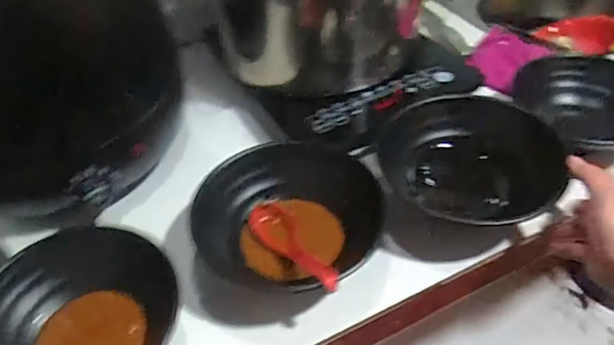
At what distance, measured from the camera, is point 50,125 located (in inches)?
20.18

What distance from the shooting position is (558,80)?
2.194 feet

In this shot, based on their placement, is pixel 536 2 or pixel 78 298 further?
pixel 536 2

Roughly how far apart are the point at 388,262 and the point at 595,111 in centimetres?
33.8

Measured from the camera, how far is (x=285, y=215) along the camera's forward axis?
571 millimetres

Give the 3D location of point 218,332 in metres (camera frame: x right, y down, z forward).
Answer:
(-0.087, 0.157, 0.487)

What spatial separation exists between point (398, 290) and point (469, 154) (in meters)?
0.184

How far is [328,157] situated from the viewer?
58.7 centimetres

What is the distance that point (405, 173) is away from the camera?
59.0 cm

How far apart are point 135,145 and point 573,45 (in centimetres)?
74.0

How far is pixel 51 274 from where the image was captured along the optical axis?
484 mm

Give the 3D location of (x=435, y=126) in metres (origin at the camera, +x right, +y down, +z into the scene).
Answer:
(0.150, -0.052, 0.618)

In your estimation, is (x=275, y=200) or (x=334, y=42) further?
(x=334, y=42)

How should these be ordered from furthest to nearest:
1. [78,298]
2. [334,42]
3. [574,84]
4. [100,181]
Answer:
[334,42] > [574,84] > [100,181] > [78,298]

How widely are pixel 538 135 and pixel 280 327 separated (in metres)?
0.356

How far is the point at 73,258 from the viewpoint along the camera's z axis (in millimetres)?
494

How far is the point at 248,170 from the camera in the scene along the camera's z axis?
572 millimetres

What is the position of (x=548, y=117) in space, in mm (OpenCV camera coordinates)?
(303, -67, 666)

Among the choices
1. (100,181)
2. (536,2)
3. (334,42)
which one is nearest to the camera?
(100,181)

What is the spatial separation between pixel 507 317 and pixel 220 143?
3.336ft

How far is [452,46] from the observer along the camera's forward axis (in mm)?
784

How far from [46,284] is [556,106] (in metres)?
0.624

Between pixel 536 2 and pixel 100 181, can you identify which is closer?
pixel 100 181
